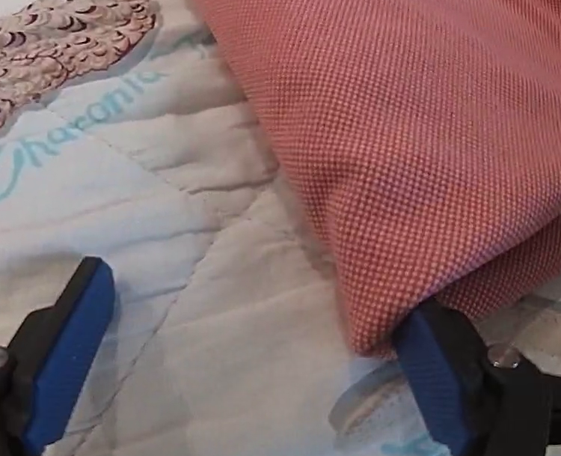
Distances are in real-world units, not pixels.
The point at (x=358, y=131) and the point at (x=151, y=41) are 4.0 inches apart.
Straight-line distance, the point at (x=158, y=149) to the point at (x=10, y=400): 3.7 inches.
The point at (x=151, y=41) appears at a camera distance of 6.6 inches.
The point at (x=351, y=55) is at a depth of 4.9 inches.
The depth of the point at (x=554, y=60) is 5.7 inches.
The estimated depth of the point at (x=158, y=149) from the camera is 5.7 inches.
